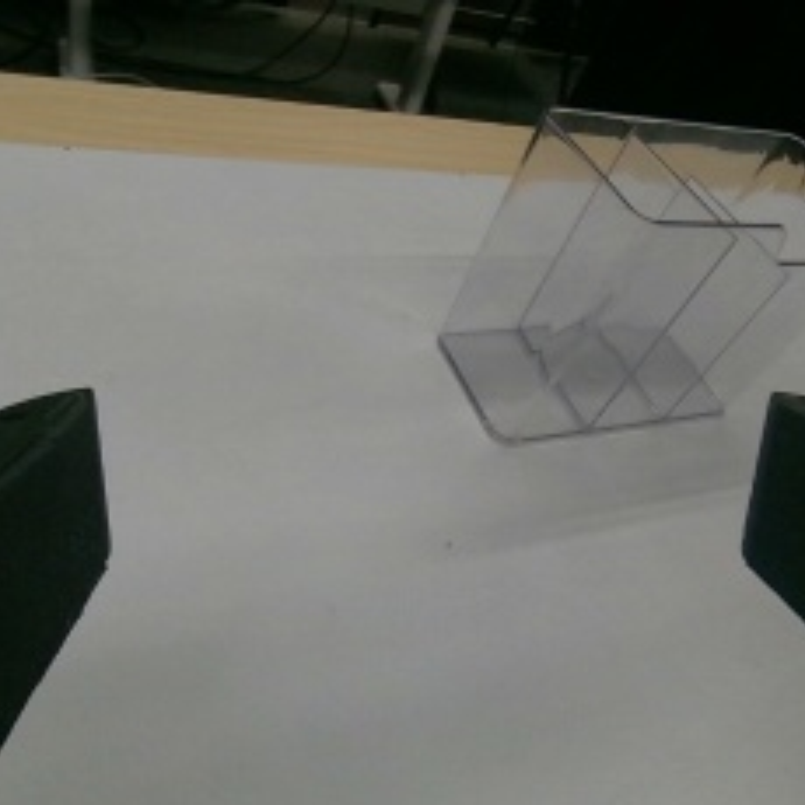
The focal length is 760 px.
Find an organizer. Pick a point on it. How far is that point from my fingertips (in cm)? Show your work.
Where the fingertips would meet: pixel (443, 470), depth ≈ 11.4 cm
Organizer: pixel (663, 257), depth ≈ 22.6 cm
Forward = object depth − fingertip depth = 22.6 − 11.4 = 11.2 cm
Right of the fingertips ≈ 7.5 cm
Down from the fingertips ≈ -5.6 cm
Total distance = √(forward² + right² + down²) = √(11.2² + 7.5² + (-5.6)²) = 14.6 cm
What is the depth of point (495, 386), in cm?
29.7
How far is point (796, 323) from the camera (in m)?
0.286
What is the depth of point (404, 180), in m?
0.388
